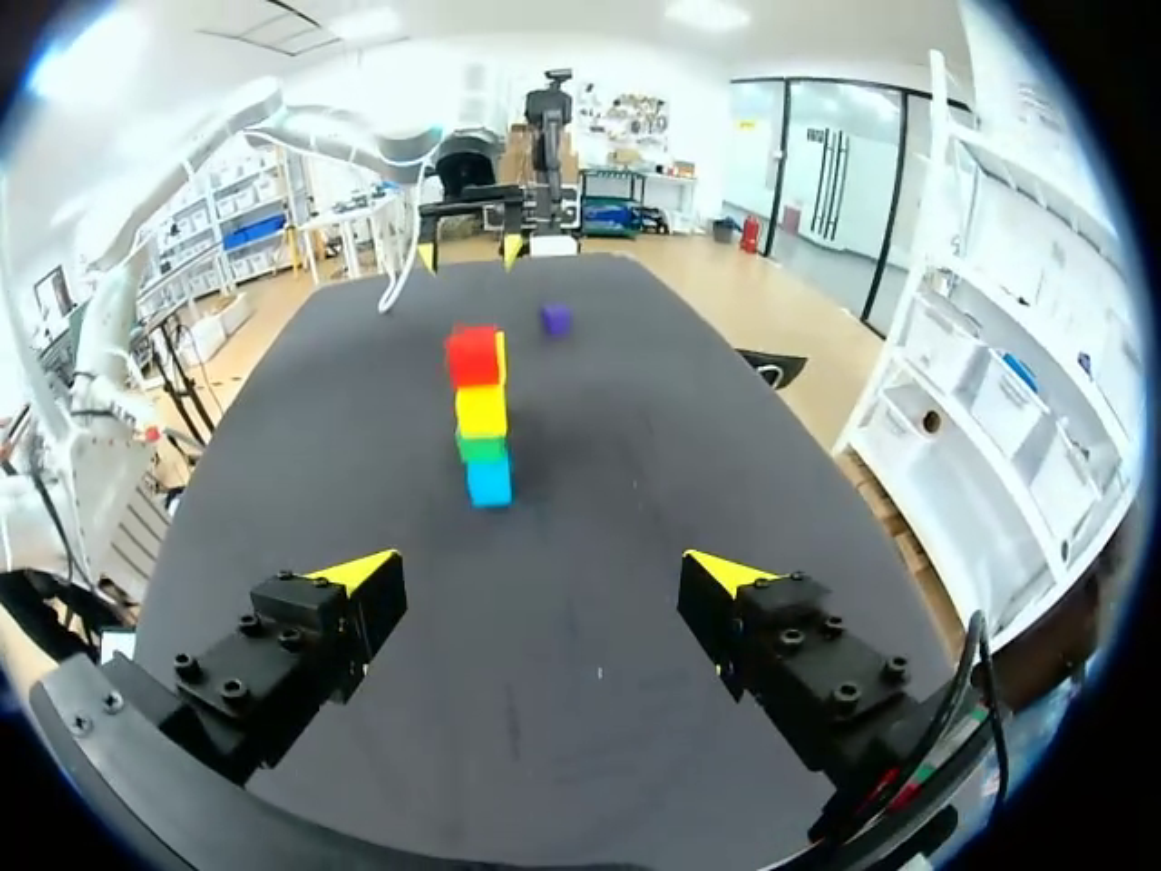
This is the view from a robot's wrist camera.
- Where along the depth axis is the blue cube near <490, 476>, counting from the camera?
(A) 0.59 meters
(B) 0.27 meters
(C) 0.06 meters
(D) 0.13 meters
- (B)
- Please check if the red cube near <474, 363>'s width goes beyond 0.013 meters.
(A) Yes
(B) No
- (A)
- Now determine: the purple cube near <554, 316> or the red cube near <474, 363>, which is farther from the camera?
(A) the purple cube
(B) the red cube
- (A)
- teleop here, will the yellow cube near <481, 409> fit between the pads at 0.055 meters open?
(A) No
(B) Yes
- (B)
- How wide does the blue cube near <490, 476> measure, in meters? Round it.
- 0.03 meters
